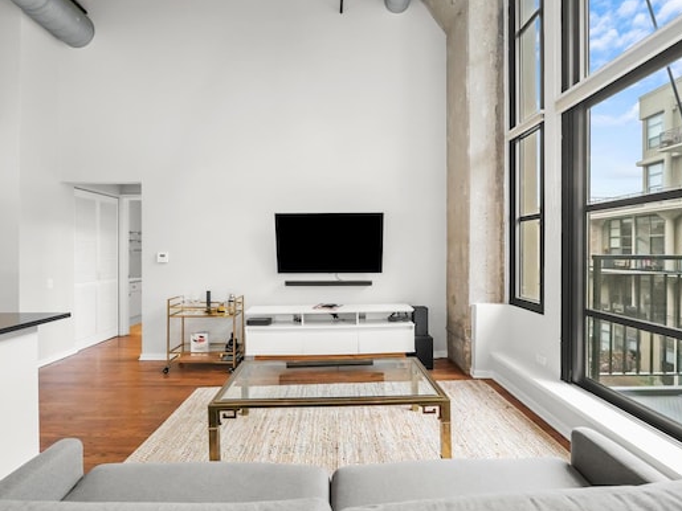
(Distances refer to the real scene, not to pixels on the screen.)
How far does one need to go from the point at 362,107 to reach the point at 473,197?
1.65 meters

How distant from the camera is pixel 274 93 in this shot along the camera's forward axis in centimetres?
497

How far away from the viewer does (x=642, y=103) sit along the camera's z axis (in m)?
2.59

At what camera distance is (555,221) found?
3351 mm

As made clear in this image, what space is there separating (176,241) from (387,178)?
242 cm

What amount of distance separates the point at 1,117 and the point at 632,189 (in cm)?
539

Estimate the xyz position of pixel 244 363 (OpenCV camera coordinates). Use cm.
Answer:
(-66, 74, 313)

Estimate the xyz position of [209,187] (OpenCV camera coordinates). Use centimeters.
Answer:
(-144, -75, 497)

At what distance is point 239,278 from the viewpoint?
5.00m

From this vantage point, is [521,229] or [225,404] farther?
[521,229]

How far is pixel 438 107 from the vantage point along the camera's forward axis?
16.4 ft

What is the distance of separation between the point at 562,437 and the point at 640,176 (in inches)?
66.0

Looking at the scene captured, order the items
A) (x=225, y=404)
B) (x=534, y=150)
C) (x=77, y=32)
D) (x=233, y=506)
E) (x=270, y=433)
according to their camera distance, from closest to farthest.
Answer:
(x=233, y=506) → (x=225, y=404) → (x=270, y=433) → (x=534, y=150) → (x=77, y=32)

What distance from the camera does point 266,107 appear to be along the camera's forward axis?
4966 millimetres

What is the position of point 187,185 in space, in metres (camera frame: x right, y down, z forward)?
(-1.69, -0.77, 4.96)

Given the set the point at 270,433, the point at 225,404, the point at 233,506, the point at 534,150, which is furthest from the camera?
the point at 534,150

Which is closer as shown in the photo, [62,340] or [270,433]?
[270,433]

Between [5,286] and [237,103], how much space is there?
116 inches

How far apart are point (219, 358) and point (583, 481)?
3.81 m

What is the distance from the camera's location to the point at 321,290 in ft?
16.5

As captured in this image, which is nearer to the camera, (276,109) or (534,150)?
(534,150)

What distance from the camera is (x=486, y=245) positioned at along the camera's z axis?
433 centimetres

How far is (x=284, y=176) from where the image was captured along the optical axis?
4.98m
